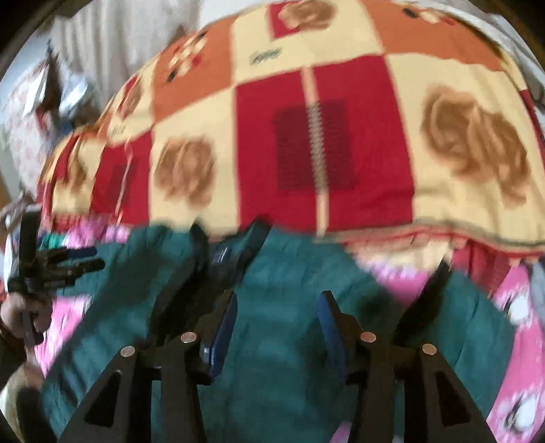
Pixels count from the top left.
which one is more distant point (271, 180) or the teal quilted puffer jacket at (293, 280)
Between point (271, 180) and the teal quilted puffer jacket at (293, 280), the greater distance from the camera belongs to point (271, 180).

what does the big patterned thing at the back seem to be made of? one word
Fabric

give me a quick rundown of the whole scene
A dark teal garment lies on pink patterned fabric, with a large red, orange and cream cover behind it. Black gripper jaws reach in from the bottom edge. Another black device is at the left edge, with part of a hand next to it.

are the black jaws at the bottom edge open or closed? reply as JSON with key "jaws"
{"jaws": "open"}

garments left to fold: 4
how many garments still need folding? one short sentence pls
There are 4 garments left to fold.

